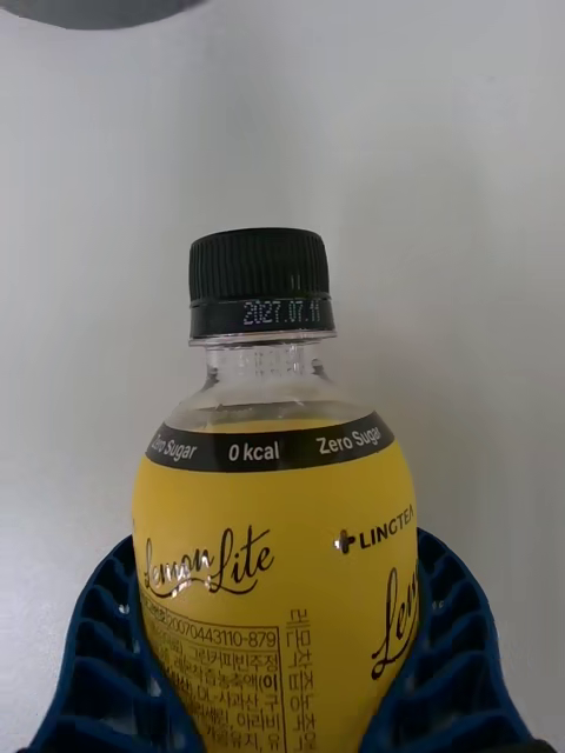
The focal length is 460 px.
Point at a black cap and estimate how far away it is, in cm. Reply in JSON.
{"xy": [258, 278], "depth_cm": 9.8}
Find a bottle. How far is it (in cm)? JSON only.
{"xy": [276, 545], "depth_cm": 8.4}
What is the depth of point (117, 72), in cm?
15.1
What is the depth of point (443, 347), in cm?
14.1
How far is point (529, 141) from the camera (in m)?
0.134
